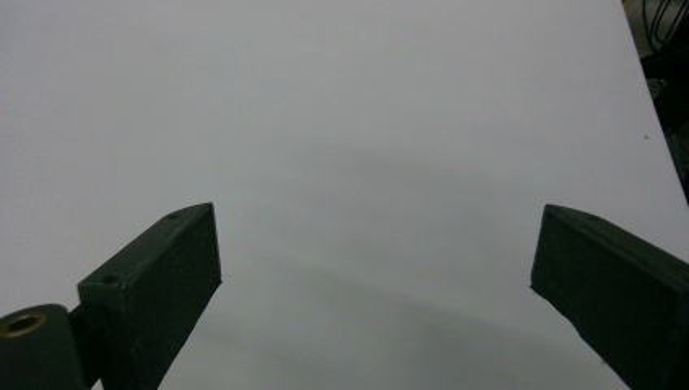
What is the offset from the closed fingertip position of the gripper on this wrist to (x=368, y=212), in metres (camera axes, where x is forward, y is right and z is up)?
(0.044, 0.002, -0.001)

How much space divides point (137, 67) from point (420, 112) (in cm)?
17.0

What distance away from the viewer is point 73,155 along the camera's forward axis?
0.169 meters

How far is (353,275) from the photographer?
0.138 m

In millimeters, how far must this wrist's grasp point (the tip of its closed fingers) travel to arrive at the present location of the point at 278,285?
49

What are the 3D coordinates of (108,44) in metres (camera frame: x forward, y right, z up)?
(0.224, -0.151, 0.096)

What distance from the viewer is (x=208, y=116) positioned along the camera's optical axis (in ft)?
0.616

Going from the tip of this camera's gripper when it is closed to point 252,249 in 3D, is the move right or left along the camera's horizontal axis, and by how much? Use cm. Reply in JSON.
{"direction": "left", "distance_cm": 4.6}

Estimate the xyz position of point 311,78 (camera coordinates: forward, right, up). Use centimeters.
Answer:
(21.0, -1.9, 6.9)

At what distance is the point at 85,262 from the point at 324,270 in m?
0.093

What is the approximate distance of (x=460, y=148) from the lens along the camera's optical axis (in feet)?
0.595

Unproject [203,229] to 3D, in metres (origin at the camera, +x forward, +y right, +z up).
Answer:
(0.085, -0.034, -0.009)

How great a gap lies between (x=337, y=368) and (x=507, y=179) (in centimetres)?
11.7

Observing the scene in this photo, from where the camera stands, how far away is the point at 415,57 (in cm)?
22.7

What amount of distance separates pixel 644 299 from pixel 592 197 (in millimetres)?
120

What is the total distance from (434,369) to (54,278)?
14.3 cm

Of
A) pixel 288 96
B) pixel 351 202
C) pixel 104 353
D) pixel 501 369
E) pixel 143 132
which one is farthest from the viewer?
pixel 288 96

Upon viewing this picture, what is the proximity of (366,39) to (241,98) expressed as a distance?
9.7 centimetres

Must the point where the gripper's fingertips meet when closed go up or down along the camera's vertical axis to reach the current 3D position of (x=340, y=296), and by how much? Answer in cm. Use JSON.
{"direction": "down", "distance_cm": 3.2}

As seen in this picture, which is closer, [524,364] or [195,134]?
[524,364]

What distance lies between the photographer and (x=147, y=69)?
0.211 meters

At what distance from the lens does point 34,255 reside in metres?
0.137

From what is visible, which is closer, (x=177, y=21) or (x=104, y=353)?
(x=104, y=353)

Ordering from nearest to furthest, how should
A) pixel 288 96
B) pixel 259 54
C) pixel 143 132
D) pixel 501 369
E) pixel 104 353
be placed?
pixel 104 353 < pixel 501 369 < pixel 143 132 < pixel 288 96 < pixel 259 54

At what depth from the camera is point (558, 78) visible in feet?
0.722

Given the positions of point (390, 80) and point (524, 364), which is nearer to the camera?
point (524, 364)

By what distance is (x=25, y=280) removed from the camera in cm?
13.2
